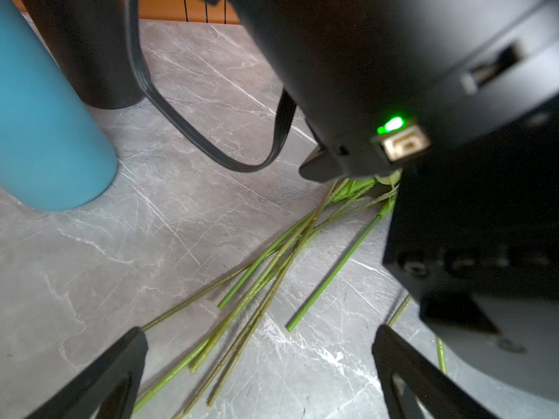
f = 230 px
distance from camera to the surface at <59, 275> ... 20.6 centimetres
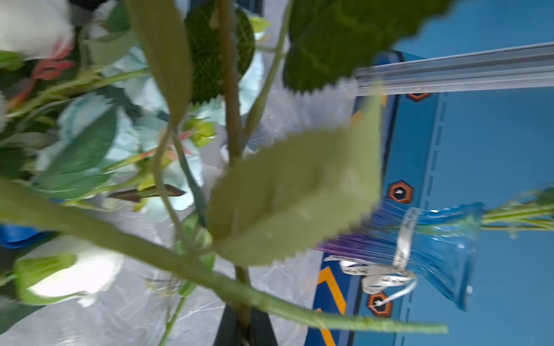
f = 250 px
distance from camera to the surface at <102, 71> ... 13.7 centimetres
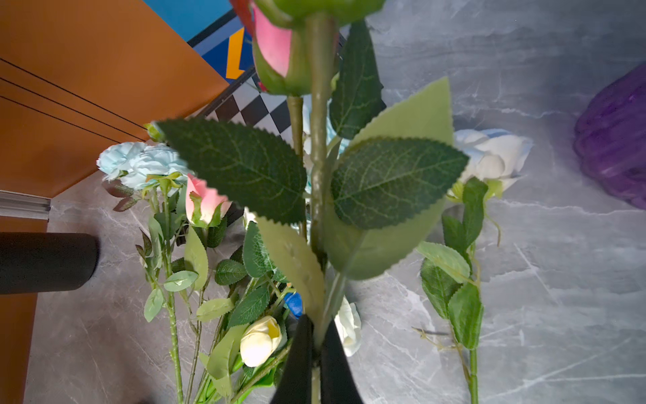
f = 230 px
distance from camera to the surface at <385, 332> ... 22.4 centimetres
